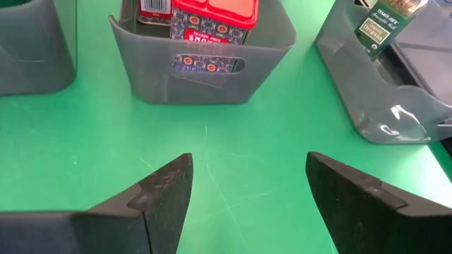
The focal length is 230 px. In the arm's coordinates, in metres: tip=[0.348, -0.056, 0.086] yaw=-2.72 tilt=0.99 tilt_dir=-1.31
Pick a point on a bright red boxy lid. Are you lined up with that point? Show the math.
Bright red boxy lid: at (234, 13)
Where the gripper would land if it went straight down: (208, 217)
Gap right in the picture ≈ -0.004 m
Gap up in the picture ≈ 0.132 m
Picture right, in the arm's axes = (cos(yaw), sin(yaw)) = (cos(-2.72), sin(-2.72)) = (-0.912, -0.409)
Picture up, in the arm's axes = (-sin(yaw), cos(yaw)) = (0.409, -0.912)
Move = gap right × picture right + gap up × picture up = -0.004 × (-0.912, -0.409) + 0.132 × (0.409, -0.912) = (0.058, -0.119) m
Goal = tip + move = (0.348, -0.056) + (0.058, -0.119) = (0.406, -0.175) m
Length of the move = √(0.058² + (-0.119)²) = 0.132 m
Lined up (within 0.02 m)? 0.132 ≥ 0.02, so no
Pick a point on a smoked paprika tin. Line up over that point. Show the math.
Smoked paprika tin: at (209, 21)
Where the gripper would land if it went straight down: (208, 217)
Gap right in the picture ≈ -0.023 m
Gap up in the picture ≈ 0.131 m
Picture right, in the arm's axes = (cos(yaw), sin(yaw)) = (cos(-2.72), sin(-2.72)) = (-0.912, -0.409)
Picture up, in the arm's axes = (-sin(yaw), cos(yaw)) = (0.409, -0.912)
Move = gap right × picture right + gap up × picture up = -0.023 × (-0.912, -0.409) + 0.131 × (0.409, -0.912) = (0.075, -0.110) m
Goal = tip + move = (0.348, -0.056) + (0.075, -0.110) = (0.423, -0.166) m
Length of the move = √(0.075² + (-0.110)²) = 0.133 m
Lined up before moving (within 0.02 m)? 0.133 ≥ 0.02, so no
